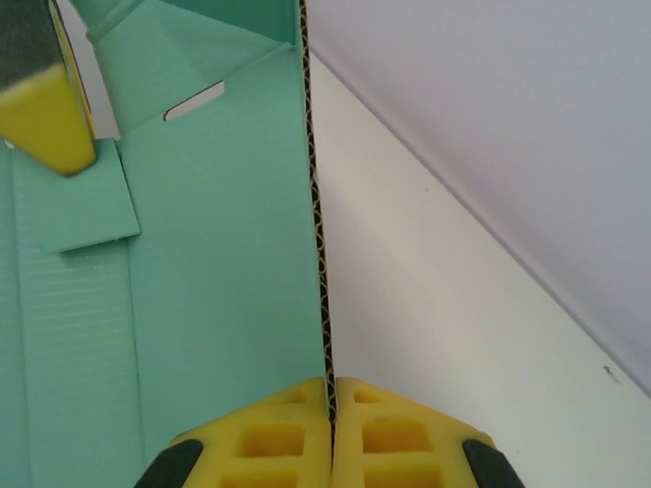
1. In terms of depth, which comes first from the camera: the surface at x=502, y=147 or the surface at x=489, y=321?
the surface at x=489, y=321
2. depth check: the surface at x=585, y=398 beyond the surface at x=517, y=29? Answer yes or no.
no
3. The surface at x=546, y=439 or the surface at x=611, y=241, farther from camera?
the surface at x=611, y=241
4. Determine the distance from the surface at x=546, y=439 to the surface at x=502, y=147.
approx. 31.0 cm
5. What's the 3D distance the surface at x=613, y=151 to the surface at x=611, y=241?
approx. 9.3 cm
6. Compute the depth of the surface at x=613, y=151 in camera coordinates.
approx. 38.7 cm
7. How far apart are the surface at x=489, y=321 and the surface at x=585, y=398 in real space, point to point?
approx. 10.4 cm
